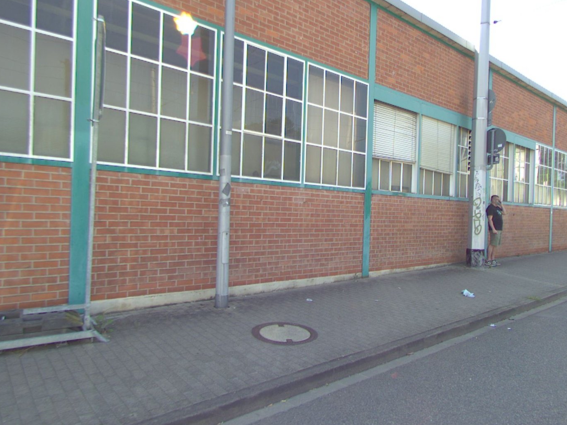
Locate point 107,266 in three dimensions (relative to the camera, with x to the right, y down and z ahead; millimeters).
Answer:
(-2073, 606, 4865)

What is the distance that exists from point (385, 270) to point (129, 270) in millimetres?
5025

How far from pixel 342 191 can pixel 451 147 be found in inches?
157

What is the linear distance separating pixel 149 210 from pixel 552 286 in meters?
7.55

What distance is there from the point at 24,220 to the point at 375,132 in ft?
19.7

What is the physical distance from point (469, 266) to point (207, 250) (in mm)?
6732

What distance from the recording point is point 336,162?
7313 mm

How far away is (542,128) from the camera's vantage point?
13.2 m

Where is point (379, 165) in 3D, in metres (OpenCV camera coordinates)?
(1.93, -0.91, 8.22)

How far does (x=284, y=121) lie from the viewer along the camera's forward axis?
646 centimetres

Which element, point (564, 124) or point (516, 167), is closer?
point (516, 167)

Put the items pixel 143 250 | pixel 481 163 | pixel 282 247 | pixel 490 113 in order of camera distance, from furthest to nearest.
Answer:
pixel 490 113 → pixel 481 163 → pixel 282 247 → pixel 143 250

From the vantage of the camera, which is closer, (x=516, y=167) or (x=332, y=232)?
(x=332, y=232)

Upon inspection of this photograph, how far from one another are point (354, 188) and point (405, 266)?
2.27 m

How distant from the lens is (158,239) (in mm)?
5254

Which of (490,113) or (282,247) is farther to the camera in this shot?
(490,113)

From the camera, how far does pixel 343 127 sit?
7748mm

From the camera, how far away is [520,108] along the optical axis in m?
12.1

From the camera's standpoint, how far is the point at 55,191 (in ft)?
14.8

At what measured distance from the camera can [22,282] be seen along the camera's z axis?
14.3ft

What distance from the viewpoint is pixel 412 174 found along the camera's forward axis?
8994 millimetres

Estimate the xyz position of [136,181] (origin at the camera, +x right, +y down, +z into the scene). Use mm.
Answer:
(-1802, -358, 5057)

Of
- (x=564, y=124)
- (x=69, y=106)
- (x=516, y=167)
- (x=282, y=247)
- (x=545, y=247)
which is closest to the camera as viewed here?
(x=69, y=106)
